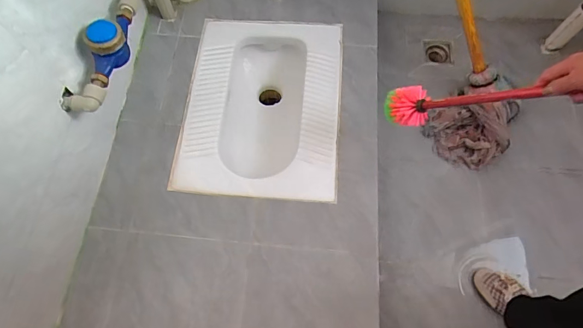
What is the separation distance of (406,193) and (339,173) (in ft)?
0.838

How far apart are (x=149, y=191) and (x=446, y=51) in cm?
107.8

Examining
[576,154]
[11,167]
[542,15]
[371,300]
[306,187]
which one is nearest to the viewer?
[11,167]

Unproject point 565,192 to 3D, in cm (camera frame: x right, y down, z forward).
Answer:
(75.9, 7.9, 105.3)

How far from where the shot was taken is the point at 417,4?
1.259 meters

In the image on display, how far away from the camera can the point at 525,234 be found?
1.040m

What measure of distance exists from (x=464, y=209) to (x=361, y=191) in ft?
1.149

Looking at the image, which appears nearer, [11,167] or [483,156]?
[11,167]

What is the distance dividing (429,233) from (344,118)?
40.2cm

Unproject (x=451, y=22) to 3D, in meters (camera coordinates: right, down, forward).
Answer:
(0.562, -0.500, 1.301)

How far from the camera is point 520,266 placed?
1.008 metres

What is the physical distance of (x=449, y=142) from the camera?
1.096 metres

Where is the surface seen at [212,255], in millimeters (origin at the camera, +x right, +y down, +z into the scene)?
(-191, 220, 873)

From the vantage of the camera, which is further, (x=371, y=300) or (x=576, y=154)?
(x=576, y=154)

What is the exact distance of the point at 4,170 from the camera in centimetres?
62.5

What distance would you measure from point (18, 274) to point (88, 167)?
283mm

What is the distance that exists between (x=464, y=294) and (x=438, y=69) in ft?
2.405

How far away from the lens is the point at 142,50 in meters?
1.065

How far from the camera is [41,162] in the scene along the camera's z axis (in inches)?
27.78

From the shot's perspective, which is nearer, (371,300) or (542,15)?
(371,300)

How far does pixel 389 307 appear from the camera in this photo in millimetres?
939

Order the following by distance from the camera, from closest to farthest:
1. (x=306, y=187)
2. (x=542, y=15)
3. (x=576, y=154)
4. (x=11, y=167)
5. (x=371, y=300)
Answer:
(x=11, y=167) < (x=371, y=300) < (x=306, y=187) < (x=576, y=154) < (x=542, y=15)

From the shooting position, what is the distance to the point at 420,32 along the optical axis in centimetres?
131.6
